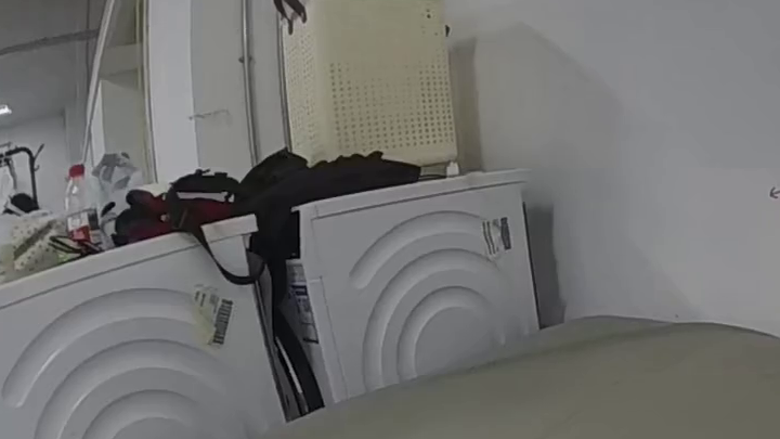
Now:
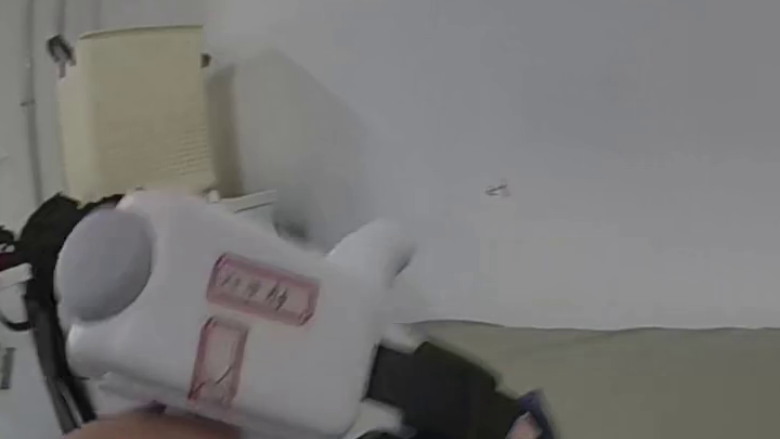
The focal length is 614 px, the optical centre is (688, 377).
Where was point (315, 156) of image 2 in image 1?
[568, 138]
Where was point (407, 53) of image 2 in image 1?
[683, 39]
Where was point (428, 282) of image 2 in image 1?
[691, 280]
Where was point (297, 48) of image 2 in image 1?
[551, 24]
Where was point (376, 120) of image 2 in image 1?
[643, 106]
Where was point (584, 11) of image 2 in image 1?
out of view
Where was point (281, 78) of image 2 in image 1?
[531, 54]
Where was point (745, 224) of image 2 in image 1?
out of view
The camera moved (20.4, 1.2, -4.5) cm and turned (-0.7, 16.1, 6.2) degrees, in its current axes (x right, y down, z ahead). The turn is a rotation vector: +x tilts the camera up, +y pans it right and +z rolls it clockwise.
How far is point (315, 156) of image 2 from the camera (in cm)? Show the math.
Same point in image 1: (568, 138)
Lens distortion: too large to triangulate
Depth by eye ≈ 128.3 cm
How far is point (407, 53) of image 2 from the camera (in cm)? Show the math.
Same point in image 1: (683, 39)
Lens distortion: too large to triangulate
Depth by eye ≈ 111.9 cm
